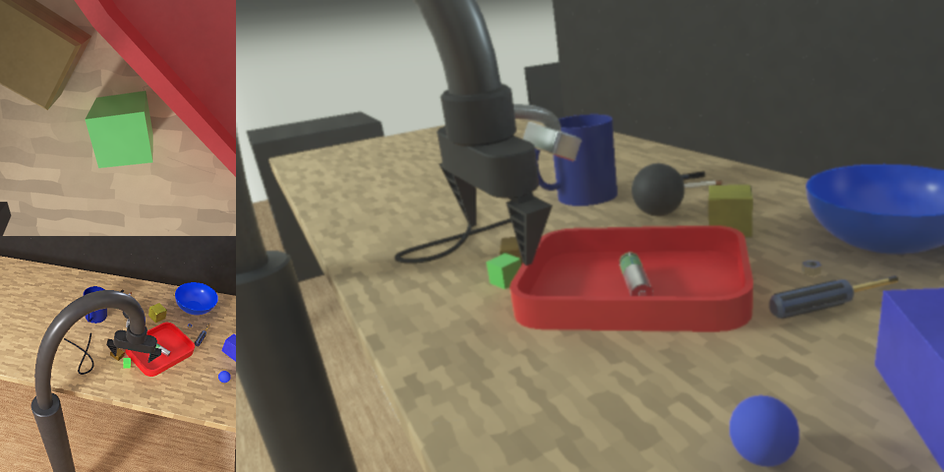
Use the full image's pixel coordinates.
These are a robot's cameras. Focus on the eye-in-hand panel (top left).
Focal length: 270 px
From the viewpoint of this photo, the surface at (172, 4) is 110 mm away.
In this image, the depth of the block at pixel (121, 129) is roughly 113 mm.
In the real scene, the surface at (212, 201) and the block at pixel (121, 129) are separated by 81 mm, point to point.
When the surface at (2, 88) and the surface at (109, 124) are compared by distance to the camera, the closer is the surface at (109, 124).
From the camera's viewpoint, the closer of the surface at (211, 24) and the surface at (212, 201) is the surface at (211, 24).
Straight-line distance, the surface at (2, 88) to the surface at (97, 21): 71 mm.
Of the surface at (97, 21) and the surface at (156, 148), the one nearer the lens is the surface at (97, 21).
